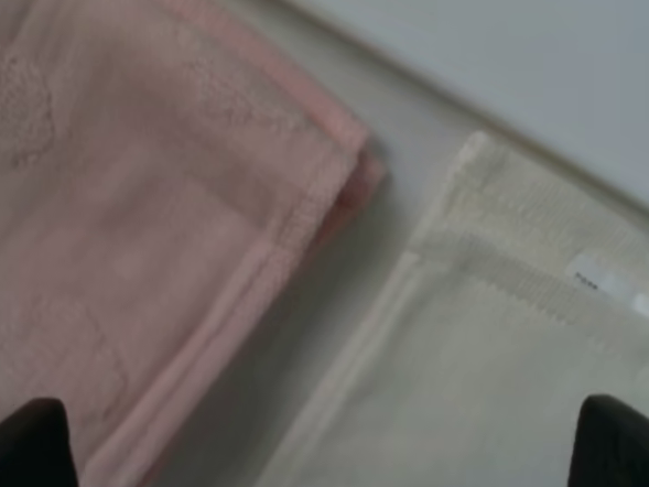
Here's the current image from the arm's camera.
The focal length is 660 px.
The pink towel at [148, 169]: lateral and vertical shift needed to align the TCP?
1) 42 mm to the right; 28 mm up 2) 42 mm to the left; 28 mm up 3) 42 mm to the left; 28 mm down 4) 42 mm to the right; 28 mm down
2) 42 mm to the left; 28 mm up
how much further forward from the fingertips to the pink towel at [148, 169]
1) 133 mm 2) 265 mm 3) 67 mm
3) 67 mm
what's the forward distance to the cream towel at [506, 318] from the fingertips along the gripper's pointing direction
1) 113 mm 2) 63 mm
2) 63 mm
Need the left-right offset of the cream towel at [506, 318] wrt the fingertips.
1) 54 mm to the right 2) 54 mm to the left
1) 54 mm to the right
